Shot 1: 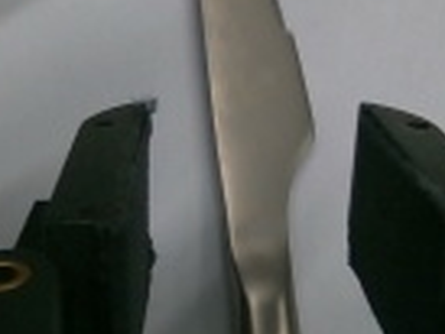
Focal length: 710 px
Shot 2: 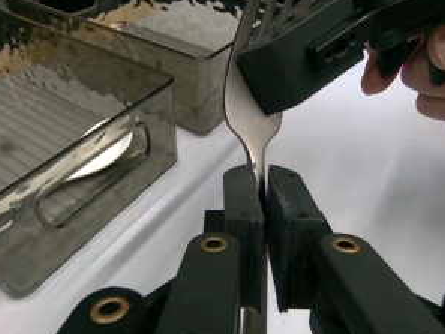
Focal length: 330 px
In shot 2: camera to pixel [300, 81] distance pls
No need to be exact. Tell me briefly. Pixel [300, 81] lies at roughly 104 millimeters from the camera.
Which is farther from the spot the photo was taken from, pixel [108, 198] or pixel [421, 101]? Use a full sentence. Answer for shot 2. Of pixel [108, 198] and pixel [421, 101], the more distant from the viewpoint is pixel [108, 198].
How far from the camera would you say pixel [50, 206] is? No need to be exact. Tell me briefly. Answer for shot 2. The distance from the camera to pixel [50, 206] is 237 millimeters.
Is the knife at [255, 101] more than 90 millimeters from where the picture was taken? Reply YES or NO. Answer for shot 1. YES
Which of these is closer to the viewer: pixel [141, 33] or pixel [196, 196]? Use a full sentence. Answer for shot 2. For pixel [141, 33] versus pixel [196, 196], closer to the camera is pixel [196, 196].
